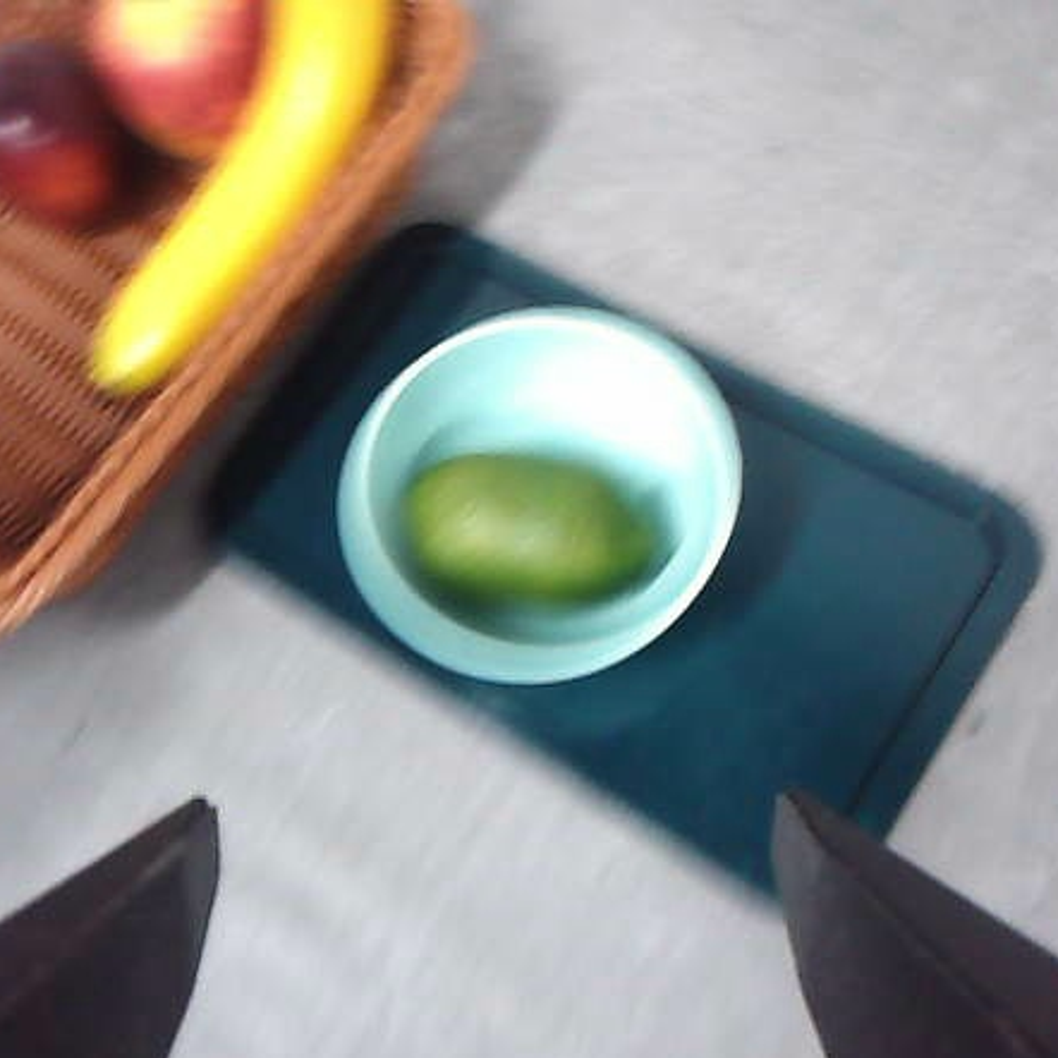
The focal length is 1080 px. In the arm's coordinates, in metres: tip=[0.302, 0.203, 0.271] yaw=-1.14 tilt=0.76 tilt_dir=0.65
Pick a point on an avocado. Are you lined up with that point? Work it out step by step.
Avocado: pixel (527, 530)
Where the gripper would land if lowered straight down: (640, 931)
Offset right in the image ≈ -0.027 m
Offset up in the image ≈ 0.115 m
Image right, in the arm's axes = (cos(yaw), sin(yaw)) = (cos(-1.14), sin(-1.14)) = (0.418, -0.909)
Image up, in the arm's axes = (-sin(yaw), cos(yaw)) = (0.909, 0.418)
Move = offset right · image right + offset up · image up = -0.027 · (0.418, -0.909) + 0.115 · (0.909, 0.418) = (0.093, 0.073) m
Goal = tip + move = (0.302, 0.203) + (0.093, 0.073) = (0.395, 0.276) m
Length of the move = √(0.093² + 0.073²) = 0.118 m
Lined up (within 0.02 m)? 0.118 ≥ 0.02, so no
